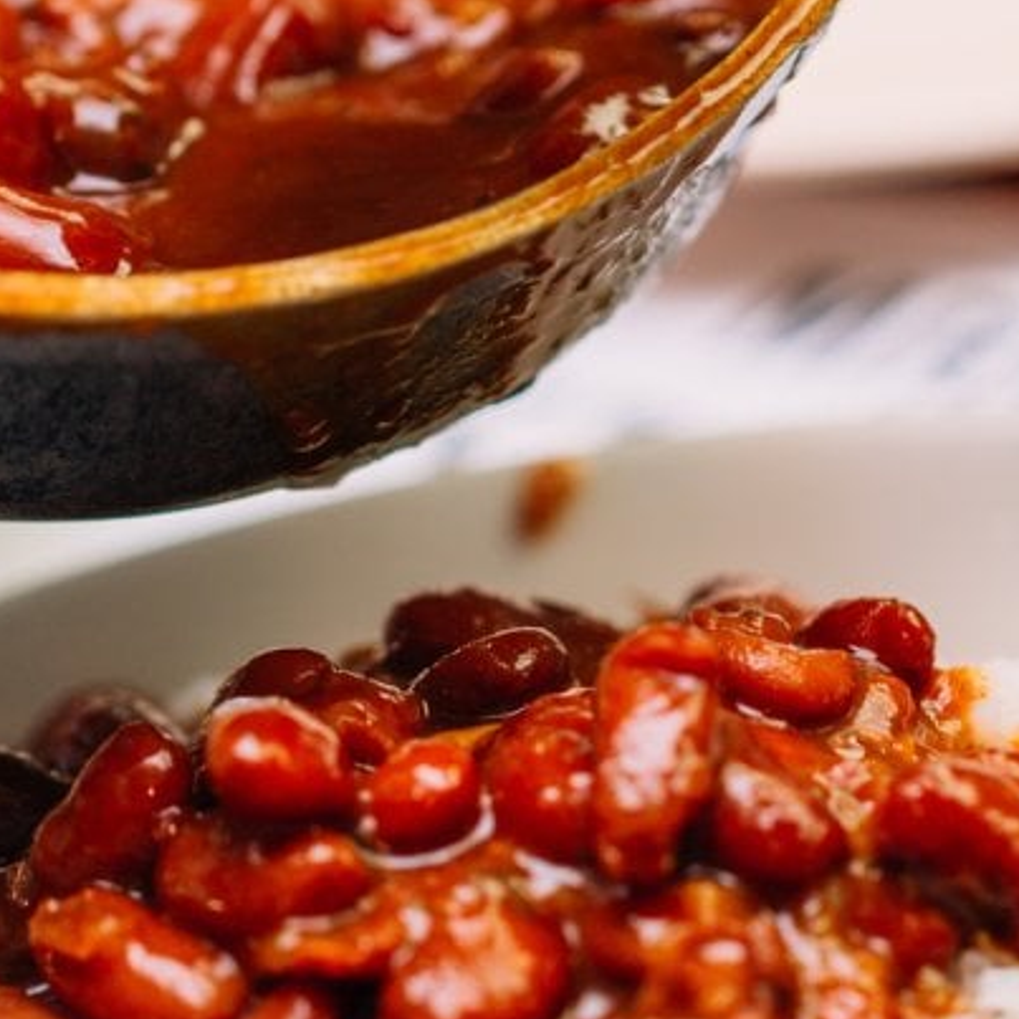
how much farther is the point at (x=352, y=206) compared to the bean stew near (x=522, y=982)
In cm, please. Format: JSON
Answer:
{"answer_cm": 7.1}
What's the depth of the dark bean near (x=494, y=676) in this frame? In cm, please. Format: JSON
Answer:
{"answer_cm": 40.4}
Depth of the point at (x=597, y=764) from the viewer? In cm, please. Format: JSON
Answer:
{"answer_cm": 36.3}
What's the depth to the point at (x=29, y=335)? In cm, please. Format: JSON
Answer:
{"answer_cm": 37.8}
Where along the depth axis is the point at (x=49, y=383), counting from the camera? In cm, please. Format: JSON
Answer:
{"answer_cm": 38.5}
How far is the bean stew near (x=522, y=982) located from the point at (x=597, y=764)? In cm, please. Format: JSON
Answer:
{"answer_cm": 2.1}
